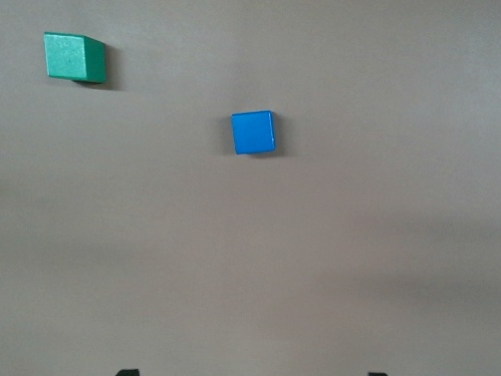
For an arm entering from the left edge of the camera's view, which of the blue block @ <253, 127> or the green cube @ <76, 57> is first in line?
the green cube
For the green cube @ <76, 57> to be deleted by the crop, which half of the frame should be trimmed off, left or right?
left
